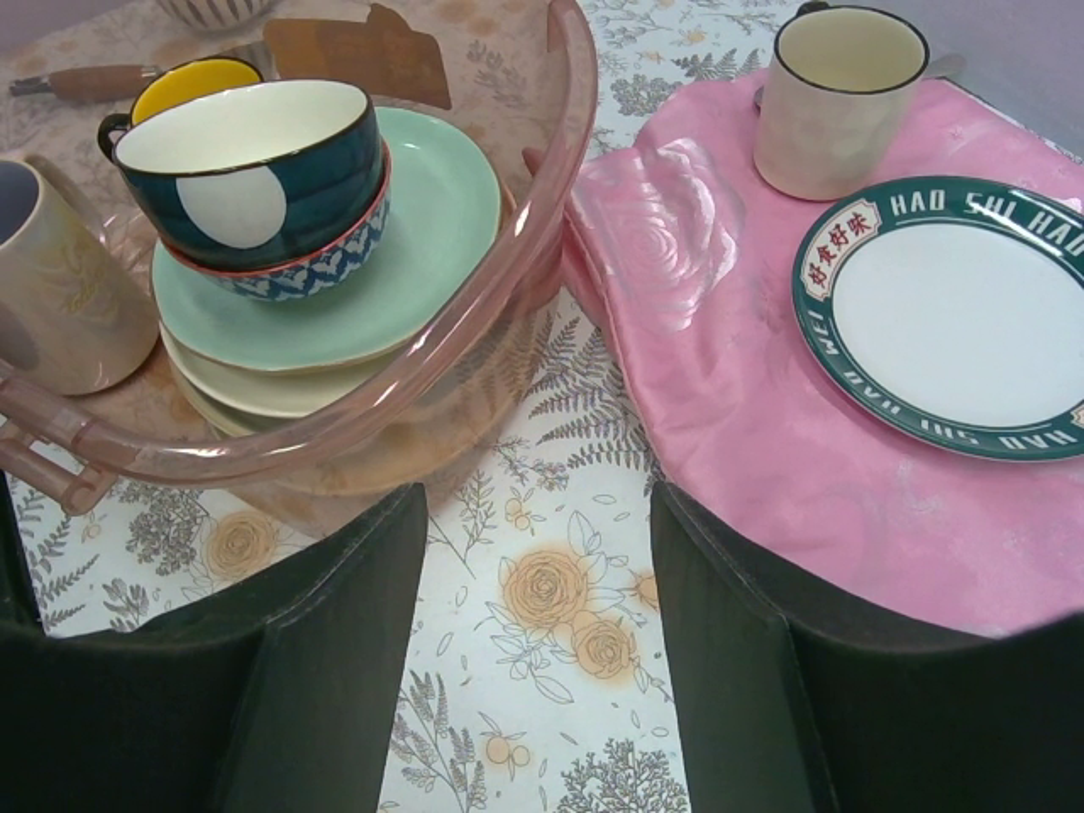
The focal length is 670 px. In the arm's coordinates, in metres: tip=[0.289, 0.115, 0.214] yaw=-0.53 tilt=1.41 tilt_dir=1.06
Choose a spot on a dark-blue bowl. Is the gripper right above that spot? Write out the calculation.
Dark-blue bowl: pixel (249, 176)
Going straight down, the gripper lands at: (570, 667)
Offset right in the picture ≈ -0.119 m
Offset up in the picture ≈ 0.153 m
Picture right, in the arm's axes = (cos(yaw), sin(yaw)) = (cos(-0.53), sin(-0.53)) = (0.863, -0.506)
Picture up, in the arm's axes = (-sin(yaw), cos(yaw)) = (0.506, 0.863)
Move = offset right · picture right + offset up · picture up = -0.119 · (0.863, -0.506) + 0.153 · (0.506, 0.863) = (-0.025, 0.192) m
Goal = tip + move = (0.289, 0.115) + (-0.025, 0.192) = (0.264, 0.307) m
Distance to move = √((-0.025)² + 0.192²) = 0.194 m
Lined up (within 0.02 m)? 0.194 ≥ 0.02, so no
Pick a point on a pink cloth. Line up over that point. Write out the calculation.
Pink cloth: pixel (954, 541)
Going straight down, the gripper lands at: (570, 667)
Offset right in the picture ≈ 0.192 m
Offset up in the picture ≈ 0.056 m
Picture right, in the arm's axes = (cos(yaw), sin(yaw)) = (cos(-0.53), sin(-0.53)) = (0.863, -0.506)
Picture up, in the arm's axes = (-sin(yaw), cos(yaw)) = (0.506, 0.863)
Move = offset right · picture right + offset up · picture up = 0.192 · (0.863, -0.506) + 0.056 · (0.506, 0.863) = (0.194, -0.049) m
Goal = tip + move = (0.289, 0.115) + (0.194, -0.049) = (0.483, 0.066) m
Distance to move = √(0.194² + (-0.049)²) = 0.200 m
Already lined up (within 0.02 m)? 0.200 ≥ 0.02, so no
